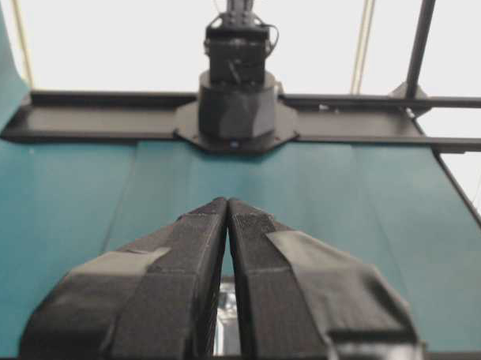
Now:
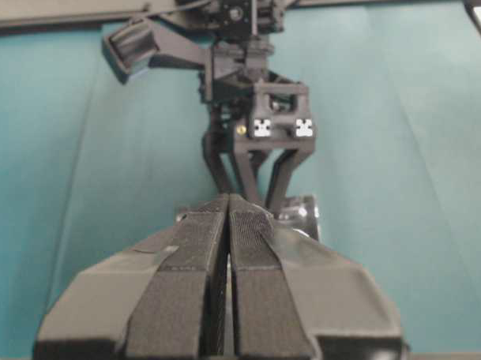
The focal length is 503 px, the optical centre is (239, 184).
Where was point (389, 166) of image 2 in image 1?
[363, 257]
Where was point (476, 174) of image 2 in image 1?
[434, 268]
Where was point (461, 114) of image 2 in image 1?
[424, 225]
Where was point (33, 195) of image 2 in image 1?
[68, 256]
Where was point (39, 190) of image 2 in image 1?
[74, 253]
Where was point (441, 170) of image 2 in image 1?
[406, 262]
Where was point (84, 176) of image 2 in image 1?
[112, 244]
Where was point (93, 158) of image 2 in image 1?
[121, 232]
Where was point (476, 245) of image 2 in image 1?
[431, 319]
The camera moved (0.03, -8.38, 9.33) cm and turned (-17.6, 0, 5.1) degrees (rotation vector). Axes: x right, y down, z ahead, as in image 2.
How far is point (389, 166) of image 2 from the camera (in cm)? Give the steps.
Same point in image 1: (363, 257)
Lens distortion: small
With the camera's turn undone = (363, 257) rotated by (17.6, 0, -5.1) degrees = (363, 90)
Parallax in y = 90 - 166 = -76 px
Pixels from centre = 90 - 184 = -94 px
Depth = (focal length * move down - pixels from centre * move ahead) / parallax = (503 * (-8.38) - (-94) * 9.33) / (-76) = (-4215.14 - (-877.02)) / (-76) = -3338.12 / (-76) = 43.9 cm
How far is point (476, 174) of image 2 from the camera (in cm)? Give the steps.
Same point in image 1: (434, 268)
Lens distortion: small
With the camera's turn undone = (434, 268) rotated by (17.6, 0, -5.1) degrees = (434, 95)
Parallax in y = 95 - 174 = -79 px
Pixels from centre = 95 - 184 = -89 px
Depth = (focal length * move down - pixels from centre * move ahead) / parallax = (503 * (-8.38) - (-89) * 9.33) / (-79) = (-4215.14 - (-830.37)) / (-79) = -3384.77 / (-79) = 42.8 cm
